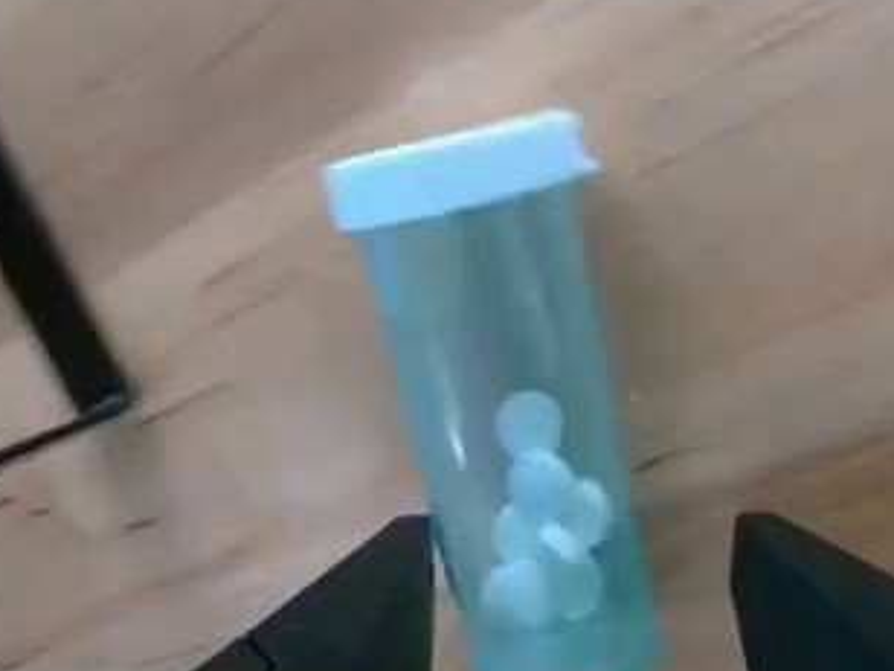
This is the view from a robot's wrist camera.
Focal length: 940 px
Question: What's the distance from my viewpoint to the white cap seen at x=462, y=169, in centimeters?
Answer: around 9.5 cm

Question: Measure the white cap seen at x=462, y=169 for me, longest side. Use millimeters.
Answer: around 27 mm

